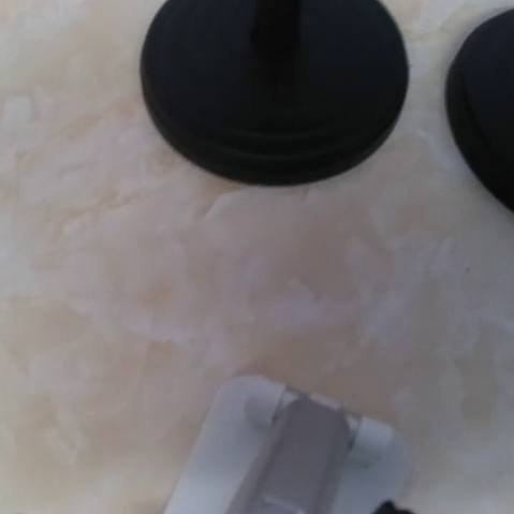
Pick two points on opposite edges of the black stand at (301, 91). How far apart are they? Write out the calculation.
True size ≈ 10.5 cm
Endpoints: (144, 91), (406, 91)
Size in pixels = 406 − 144 = 262 px
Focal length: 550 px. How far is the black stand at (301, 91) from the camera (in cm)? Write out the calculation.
Distance from the camera = focal length × true size ÷ size in pixels = 550 × 10.5 ÷ 262 = 22.0 cm
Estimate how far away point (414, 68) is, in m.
0.22
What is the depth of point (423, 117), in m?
0.21
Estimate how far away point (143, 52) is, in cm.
22.5
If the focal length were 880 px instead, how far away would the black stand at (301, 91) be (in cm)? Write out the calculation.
Distance from the camera = focal length × true size ÷ size in pixels = 880 × 10.5 ÷ 262 = 35.3 cm
